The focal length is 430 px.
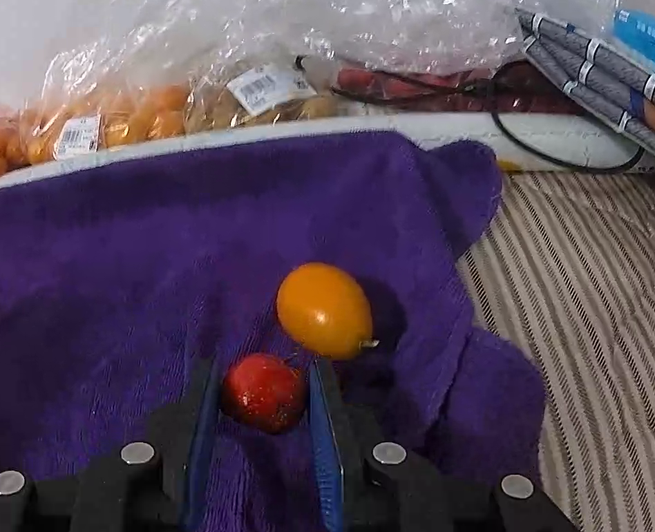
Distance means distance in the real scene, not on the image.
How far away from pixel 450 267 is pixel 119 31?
341mm

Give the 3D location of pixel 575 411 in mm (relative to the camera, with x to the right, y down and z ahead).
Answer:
(98, 55, 138)

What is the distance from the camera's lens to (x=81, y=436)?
139 millimetres

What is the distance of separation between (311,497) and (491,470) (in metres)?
0.06

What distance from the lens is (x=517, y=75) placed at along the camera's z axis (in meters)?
0.25

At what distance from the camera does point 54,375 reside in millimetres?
160

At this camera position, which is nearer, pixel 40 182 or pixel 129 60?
pixel 40 182

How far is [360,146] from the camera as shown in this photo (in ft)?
0.69

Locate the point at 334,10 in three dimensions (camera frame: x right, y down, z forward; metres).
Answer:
(0.011, -0.190, 0.276)

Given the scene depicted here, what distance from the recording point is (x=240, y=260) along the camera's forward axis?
0.645 feet

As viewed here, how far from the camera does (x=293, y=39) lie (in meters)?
0.26

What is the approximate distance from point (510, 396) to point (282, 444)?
0.242ft

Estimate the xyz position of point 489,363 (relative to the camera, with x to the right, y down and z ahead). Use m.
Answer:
(0.047, 0.028, 0.114)

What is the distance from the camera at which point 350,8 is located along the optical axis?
0.28 metres

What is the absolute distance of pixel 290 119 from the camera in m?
0.26

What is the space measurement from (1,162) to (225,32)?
0.791ft

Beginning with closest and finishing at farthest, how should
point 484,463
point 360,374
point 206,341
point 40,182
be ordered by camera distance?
point 484,463, point 360,374, point 206,341, point 40,182

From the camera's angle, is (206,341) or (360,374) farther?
(206,341)

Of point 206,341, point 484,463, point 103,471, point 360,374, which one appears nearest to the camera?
point 103,471

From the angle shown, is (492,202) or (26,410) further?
(492,202)

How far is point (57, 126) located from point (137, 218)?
0.553 feet

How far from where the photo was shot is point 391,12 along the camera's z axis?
271 millimetres
